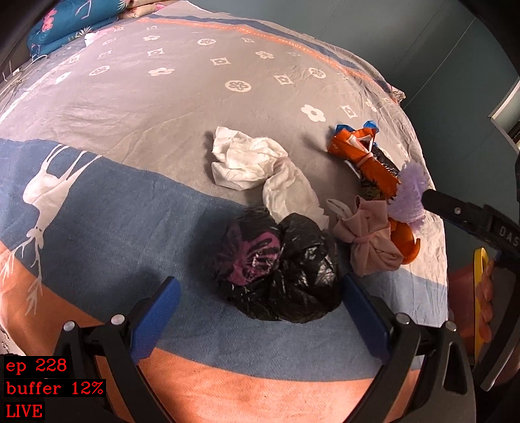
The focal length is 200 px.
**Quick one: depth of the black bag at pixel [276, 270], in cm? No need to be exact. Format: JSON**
{"estimate_cm": 11}

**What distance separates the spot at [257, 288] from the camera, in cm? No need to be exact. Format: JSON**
{"estimate_cm": 11}

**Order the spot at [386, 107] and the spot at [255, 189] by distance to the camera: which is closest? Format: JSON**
{"estimate": "spot at [255, 189]"}

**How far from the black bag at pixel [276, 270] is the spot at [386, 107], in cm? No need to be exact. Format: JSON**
{"estimate_cm": 56}

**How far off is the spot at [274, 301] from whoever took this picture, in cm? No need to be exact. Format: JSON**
{"estimate_cm": 11}

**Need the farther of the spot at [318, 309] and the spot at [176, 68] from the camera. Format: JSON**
{"estimate": "spot at [176, 68]"}

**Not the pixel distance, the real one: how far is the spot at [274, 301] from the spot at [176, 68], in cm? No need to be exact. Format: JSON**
{"estimate_cm": 39}

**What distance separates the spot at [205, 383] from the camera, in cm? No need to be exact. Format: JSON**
{"estimate_cm": 10}

